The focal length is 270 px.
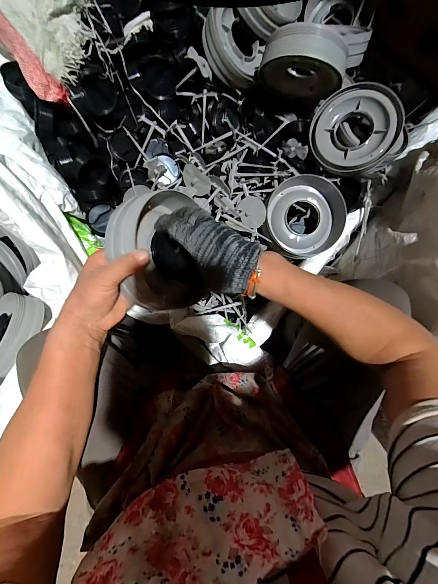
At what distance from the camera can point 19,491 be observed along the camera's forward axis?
25.4 centimetres

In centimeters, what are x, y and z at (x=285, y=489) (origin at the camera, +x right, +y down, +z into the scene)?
(6.1, 18.0, 24.8)

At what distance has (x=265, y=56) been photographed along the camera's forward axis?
1.661 ft

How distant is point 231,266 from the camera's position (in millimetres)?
312

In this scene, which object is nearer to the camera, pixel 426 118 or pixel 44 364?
pixel 44 364

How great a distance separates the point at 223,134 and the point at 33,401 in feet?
1.932

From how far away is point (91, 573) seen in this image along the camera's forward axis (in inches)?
8.62

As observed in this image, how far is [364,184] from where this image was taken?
59.6 cm

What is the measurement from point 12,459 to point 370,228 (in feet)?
2.296

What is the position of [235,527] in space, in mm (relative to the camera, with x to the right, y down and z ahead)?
(14, 206, 237)

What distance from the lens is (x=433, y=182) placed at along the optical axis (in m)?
0.459

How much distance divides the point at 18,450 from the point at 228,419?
0.828ft

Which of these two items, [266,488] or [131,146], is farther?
[131,146]

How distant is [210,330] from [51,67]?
1.769ft

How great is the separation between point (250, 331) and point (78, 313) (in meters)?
0.344

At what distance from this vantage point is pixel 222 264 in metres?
0.313

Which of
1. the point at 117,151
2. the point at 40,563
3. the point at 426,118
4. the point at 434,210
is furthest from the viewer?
the point at 426,118

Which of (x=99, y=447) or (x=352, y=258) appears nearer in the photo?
(x=99, y=447)

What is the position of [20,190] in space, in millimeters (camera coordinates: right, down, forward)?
(-317, -162, 433)

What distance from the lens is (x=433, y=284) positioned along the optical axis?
0.398m

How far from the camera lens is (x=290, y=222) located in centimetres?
61.6

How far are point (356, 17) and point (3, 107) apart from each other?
820 mm

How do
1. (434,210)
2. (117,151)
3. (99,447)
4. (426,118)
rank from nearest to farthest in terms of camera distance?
(99,447), (434,210), (117,151), (426,118)
